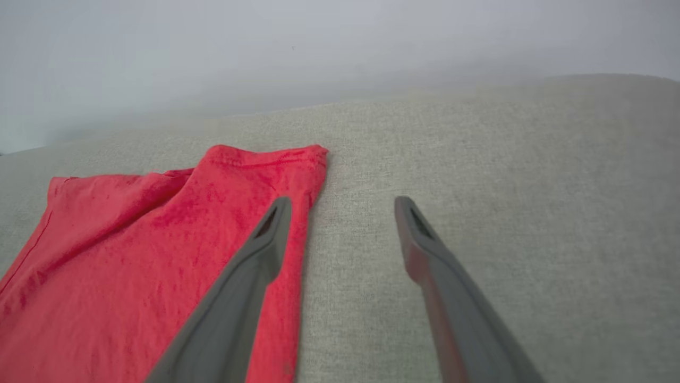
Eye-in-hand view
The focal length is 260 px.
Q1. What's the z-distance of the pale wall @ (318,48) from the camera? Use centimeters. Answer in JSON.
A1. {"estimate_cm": 37.0}

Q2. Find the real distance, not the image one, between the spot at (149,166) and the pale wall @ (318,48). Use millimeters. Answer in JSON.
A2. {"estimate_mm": 267}

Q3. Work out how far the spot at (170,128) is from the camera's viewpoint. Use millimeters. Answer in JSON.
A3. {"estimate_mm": 309}

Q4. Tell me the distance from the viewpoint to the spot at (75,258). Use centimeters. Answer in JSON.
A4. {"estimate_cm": 23.3}

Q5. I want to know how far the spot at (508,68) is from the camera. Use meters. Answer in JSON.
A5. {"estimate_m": 0.393}

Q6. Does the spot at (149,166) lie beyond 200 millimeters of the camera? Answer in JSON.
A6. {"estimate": true}

